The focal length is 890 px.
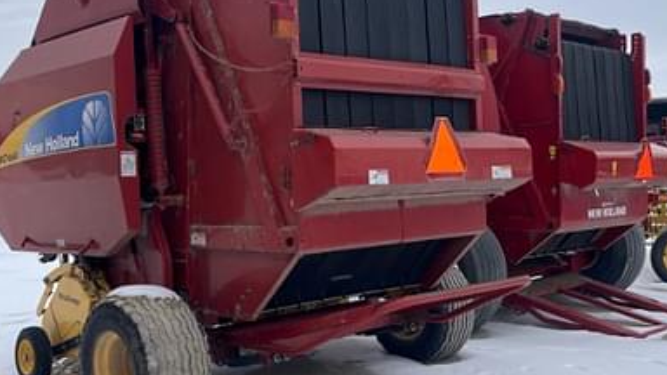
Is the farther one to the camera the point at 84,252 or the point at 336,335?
the point at 84,252

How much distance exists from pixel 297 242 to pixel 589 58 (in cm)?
425

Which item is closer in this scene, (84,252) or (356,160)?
(356,160)

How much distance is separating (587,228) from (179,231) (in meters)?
3.60

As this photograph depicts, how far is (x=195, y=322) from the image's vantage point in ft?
14.5

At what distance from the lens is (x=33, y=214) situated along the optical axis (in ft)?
18.1

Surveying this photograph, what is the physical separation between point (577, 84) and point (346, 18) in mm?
3388

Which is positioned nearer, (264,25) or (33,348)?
(264,25)

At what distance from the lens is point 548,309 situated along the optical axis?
22.7 ft

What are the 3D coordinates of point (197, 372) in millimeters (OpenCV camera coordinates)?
(-656, 888, 4290)

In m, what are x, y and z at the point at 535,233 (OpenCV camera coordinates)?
(1.54, 0.35, 6.89)

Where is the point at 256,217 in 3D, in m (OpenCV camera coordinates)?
(-0.37, 0.15, 4.30)

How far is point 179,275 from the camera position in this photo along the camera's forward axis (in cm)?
491

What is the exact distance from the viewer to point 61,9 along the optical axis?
5525 mm

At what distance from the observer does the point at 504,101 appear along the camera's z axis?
707 cm

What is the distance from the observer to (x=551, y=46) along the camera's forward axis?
6809mm

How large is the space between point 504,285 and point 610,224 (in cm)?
288

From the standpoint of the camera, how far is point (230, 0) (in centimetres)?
447

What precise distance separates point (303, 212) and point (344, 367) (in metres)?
2.01

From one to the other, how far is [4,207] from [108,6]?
5.42 ft

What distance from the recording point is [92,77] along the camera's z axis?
16.1 feet
